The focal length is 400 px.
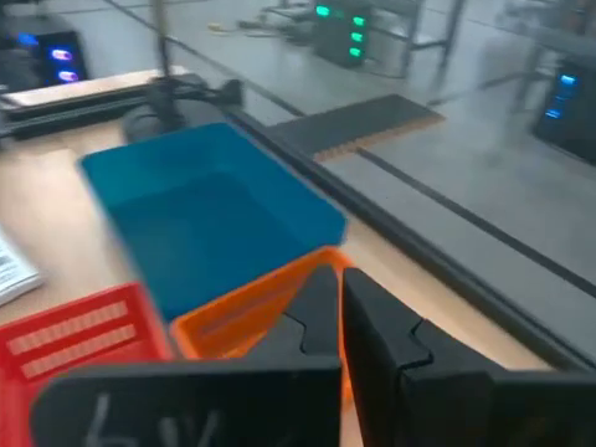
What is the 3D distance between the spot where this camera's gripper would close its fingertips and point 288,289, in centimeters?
23.5

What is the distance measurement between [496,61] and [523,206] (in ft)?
5.533

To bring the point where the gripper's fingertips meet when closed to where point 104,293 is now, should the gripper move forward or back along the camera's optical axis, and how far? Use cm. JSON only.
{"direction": "forward", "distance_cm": 20.1}

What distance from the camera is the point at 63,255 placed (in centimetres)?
41.8

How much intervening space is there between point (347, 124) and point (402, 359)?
2737mm

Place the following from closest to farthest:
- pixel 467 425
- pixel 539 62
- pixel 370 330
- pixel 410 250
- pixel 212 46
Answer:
pixel 467 425 < pixel 370 330 < pixel 410 250 < pixel 539 62 < pixel 212 46

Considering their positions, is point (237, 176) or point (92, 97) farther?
point (92, 97)

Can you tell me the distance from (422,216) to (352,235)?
158.2cm

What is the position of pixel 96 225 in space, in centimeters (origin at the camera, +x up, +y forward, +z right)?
(-0.2, 45.6, -22.7)

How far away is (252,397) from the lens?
0.036 metres

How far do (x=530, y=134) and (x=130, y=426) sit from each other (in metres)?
3.159

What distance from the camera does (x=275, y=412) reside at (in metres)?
0.036

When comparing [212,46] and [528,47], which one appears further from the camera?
[212,46]

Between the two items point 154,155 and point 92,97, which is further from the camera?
point 92,97

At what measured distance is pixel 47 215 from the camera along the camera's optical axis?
0.465 meters

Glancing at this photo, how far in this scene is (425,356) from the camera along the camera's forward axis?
0.201 feet

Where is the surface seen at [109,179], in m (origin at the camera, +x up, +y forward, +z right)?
(0.051, 0.465, -0.216)

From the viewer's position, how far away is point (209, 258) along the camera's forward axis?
0.424 meters

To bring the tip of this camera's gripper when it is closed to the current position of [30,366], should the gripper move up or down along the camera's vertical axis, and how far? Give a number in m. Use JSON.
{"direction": "down", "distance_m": 0.090}

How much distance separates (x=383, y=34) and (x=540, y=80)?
1.308 metres

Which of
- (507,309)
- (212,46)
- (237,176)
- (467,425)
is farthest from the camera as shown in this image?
(212,46)

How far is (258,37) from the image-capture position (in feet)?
13.618

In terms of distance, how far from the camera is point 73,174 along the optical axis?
53.2 cm

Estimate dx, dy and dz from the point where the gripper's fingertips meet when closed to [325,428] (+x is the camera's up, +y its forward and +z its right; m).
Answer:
(-0.001, -0.072, -0.010)

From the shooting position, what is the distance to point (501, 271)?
1.660 meters

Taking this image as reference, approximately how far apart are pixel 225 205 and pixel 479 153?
2.356 metres

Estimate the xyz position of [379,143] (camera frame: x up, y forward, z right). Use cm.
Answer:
(50.5, 251.8, 51.3)
